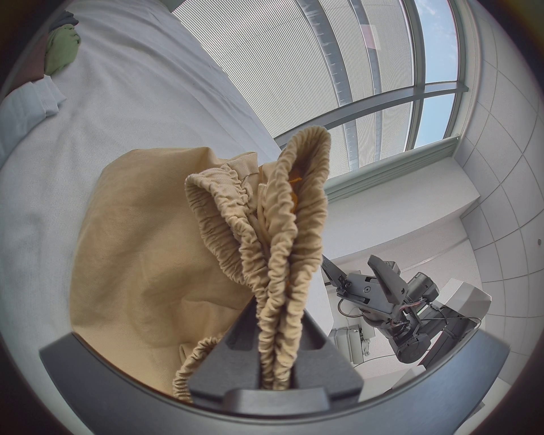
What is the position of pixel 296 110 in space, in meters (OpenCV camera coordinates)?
(0.214, -0.934, 1.085)

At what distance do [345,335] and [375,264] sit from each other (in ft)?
8.363

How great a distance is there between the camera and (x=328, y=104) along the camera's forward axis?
1.052 metres

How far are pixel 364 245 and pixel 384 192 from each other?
0.790m

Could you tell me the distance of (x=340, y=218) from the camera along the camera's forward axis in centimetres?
188.1

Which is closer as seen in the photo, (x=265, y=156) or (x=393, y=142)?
(x=265, y=156)

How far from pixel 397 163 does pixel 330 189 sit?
95.4 cm

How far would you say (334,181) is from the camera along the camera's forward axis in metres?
1.661

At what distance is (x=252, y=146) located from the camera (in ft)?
1.890

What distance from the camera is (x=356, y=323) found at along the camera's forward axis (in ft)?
6.076

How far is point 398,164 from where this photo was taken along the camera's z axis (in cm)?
142.9

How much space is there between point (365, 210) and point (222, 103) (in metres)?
1.968

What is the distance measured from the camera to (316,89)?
925mm

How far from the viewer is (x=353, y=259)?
197.8 centimetres

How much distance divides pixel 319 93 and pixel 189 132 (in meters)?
1.240

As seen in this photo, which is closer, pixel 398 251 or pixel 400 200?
pixel 400 200

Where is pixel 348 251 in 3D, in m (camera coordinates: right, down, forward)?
(0.969, 0.417, 1.709)

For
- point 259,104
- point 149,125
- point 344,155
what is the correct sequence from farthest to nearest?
point 344,155 → point 259,104 → point 149,125

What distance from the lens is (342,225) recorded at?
184.6 centimetres

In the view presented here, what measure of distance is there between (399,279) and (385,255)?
2.658 m

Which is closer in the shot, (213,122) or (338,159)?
(213,122)

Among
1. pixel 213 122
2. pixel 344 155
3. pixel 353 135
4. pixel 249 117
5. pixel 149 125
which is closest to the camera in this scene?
pixel 149 125

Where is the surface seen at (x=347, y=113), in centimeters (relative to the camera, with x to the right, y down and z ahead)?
(66.3, -92.2, 103.5)
